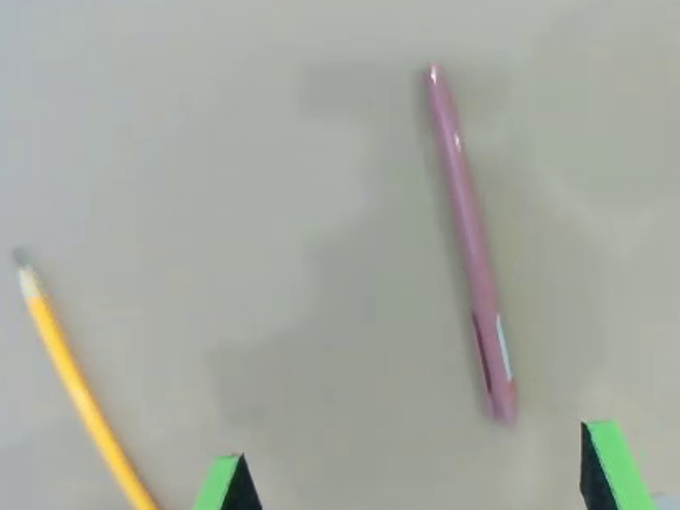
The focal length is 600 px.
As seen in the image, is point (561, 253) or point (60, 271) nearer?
point (561, 253)

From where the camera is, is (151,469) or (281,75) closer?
(281,75)

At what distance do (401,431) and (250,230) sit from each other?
0.102 meters

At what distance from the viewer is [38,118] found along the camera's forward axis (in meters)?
0.237

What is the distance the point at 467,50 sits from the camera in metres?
0.218

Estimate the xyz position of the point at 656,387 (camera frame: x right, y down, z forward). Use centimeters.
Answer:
(13.4, 5.6, 22.6)

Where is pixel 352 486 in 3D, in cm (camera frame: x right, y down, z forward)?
(0.4, 9.8, 24.3)

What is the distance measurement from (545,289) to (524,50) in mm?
95

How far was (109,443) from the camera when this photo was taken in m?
0.246

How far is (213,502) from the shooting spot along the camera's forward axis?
4.66 inches

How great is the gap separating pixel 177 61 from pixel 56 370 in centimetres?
14.5

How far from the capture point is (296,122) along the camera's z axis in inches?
8.94

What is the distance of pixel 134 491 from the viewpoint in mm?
247

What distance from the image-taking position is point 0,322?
0.821 ft

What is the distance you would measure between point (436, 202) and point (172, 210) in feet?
0.344

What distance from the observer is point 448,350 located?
232 millimetres

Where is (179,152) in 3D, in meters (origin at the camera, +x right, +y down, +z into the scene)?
(-0.065, -0.041, 0.233)

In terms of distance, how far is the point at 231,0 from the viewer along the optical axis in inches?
8.81

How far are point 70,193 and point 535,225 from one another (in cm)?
19.3

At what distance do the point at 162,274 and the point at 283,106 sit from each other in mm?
83

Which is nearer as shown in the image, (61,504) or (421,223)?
(421,223)
